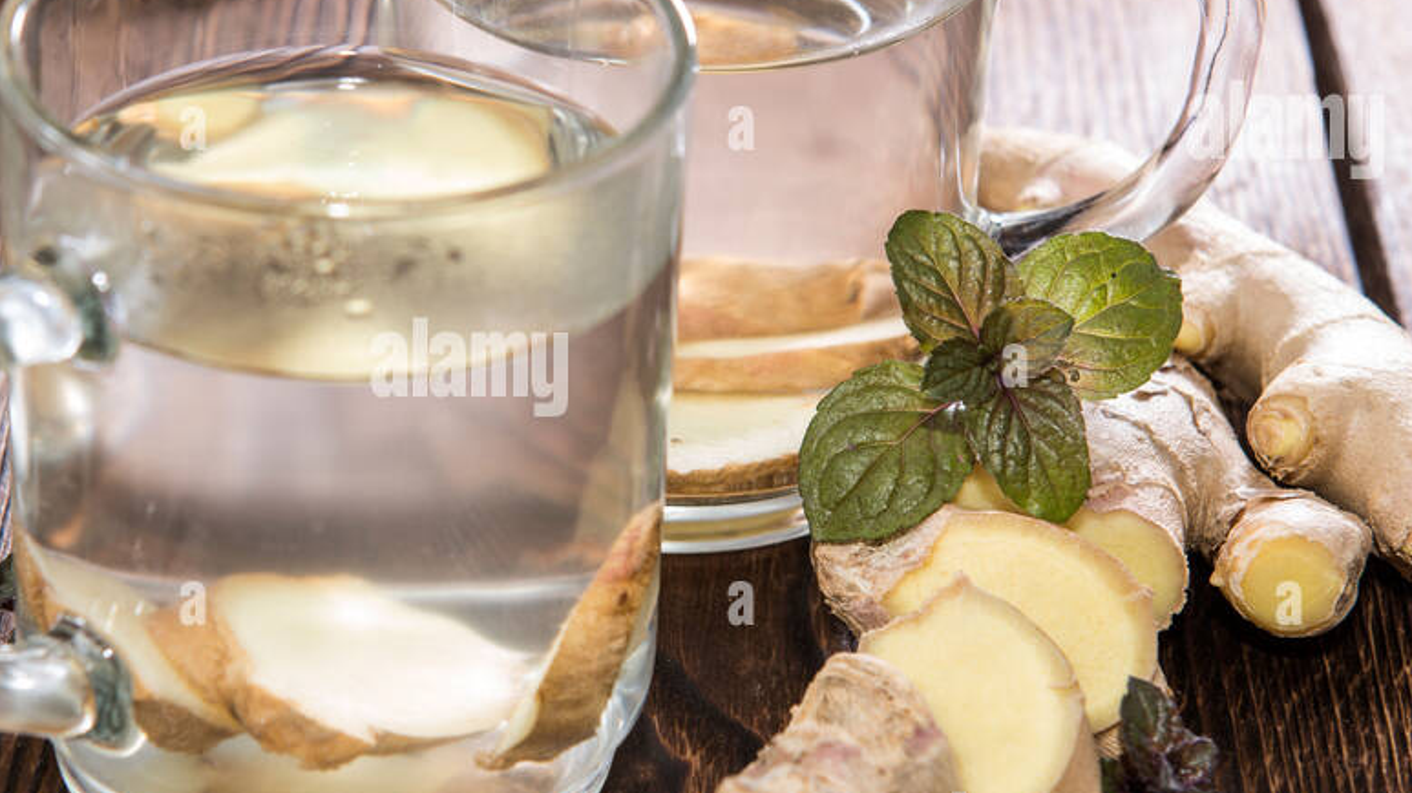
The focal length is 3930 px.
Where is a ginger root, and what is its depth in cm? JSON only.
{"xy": [1330, 386], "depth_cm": 47.6}
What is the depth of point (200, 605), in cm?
40.8
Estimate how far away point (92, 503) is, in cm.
41.0
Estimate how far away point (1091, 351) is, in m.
0.459
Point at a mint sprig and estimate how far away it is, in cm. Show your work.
Pixel: (985, 377)
Edge pixels: (810, 514), (1151, 253)
Size in pixels = √((1151 - 810)² + (514 - 253)²) = 429 px
Real size ≈ 5.0 cm
Depth = focal length · real size / size in pixels = 3930 · 5.0 / 429 = 45.8 cm
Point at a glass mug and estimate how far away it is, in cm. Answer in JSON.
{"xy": [305, 384], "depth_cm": 39.6}
